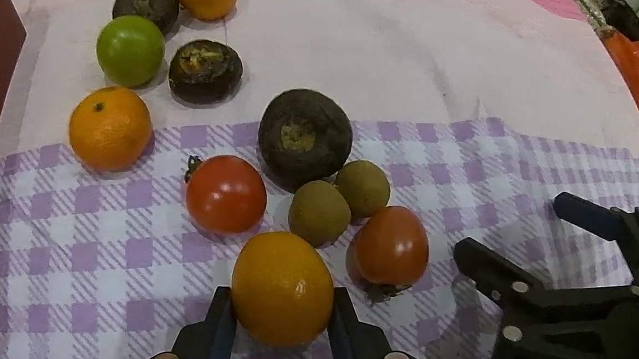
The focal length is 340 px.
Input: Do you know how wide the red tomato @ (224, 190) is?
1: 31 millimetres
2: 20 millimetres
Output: 1: 31 millimetres
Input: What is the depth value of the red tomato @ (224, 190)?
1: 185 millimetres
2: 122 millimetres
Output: 2: 122 millimetres
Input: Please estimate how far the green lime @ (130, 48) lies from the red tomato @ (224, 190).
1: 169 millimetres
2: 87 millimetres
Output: 2: 87 millimetres
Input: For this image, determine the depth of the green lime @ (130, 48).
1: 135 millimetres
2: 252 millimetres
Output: 1: 135 millimetres
